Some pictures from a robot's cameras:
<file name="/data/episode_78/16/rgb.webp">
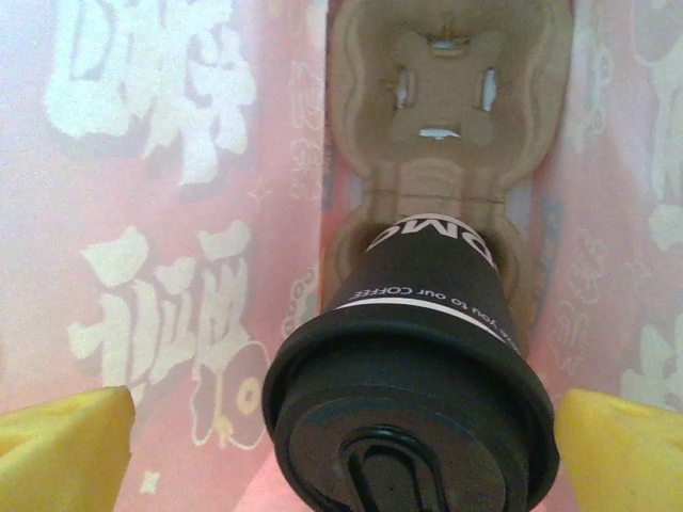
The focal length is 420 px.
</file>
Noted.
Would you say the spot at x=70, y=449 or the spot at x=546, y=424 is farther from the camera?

The spot at x=546, y=424.

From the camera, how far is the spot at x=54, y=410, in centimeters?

7.9 cm.

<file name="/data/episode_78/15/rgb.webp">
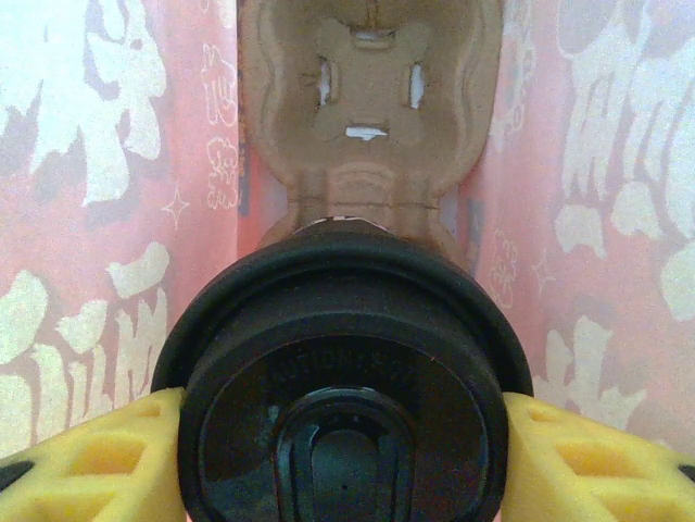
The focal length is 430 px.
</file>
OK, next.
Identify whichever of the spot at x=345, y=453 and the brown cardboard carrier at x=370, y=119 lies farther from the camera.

The brown cardboard carrier at x=370, y=119.

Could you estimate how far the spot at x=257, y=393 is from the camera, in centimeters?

7.7 cm.

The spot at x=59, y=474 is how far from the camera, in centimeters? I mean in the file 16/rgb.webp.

6.9 cm.

